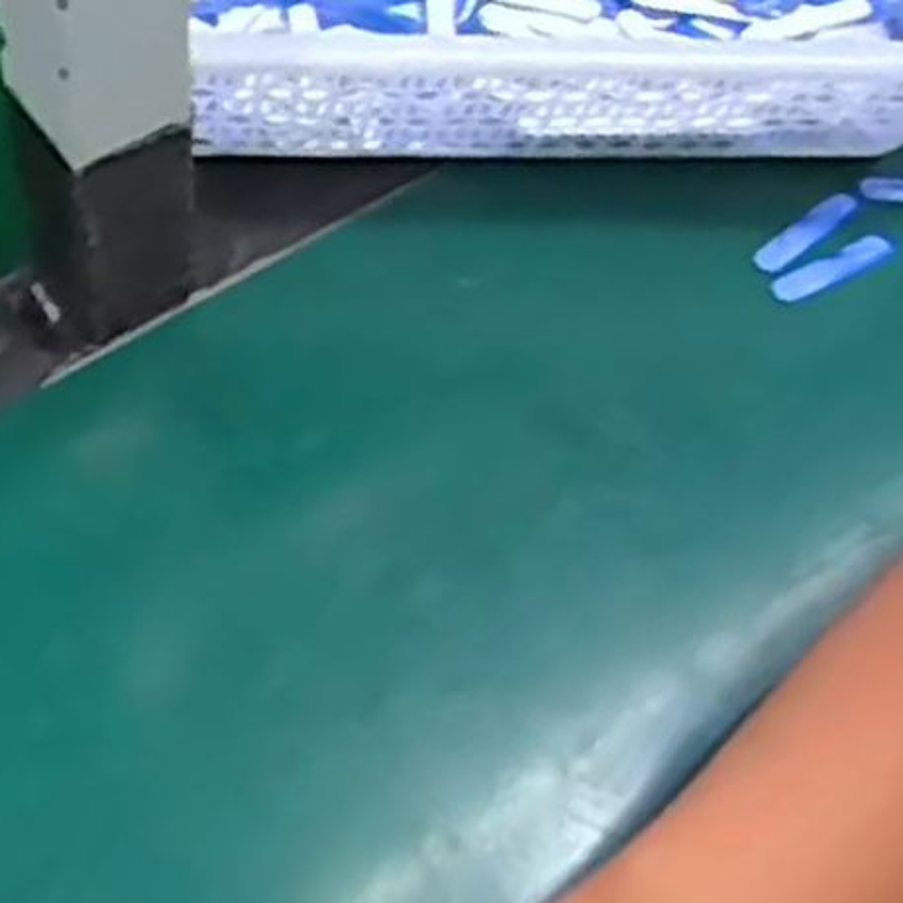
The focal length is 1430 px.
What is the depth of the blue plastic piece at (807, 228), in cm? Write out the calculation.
Edge pixels: (758, 268), (854, 196)
Physical span: about 4.5 cm
Apparent span = sqrt((854 - 758)^2 + (268 - 196)^2) = 120 px
Distance from the camera = focal length * physical span / apparent span = 1430 * 4.5 / 120 = 53.6 cm
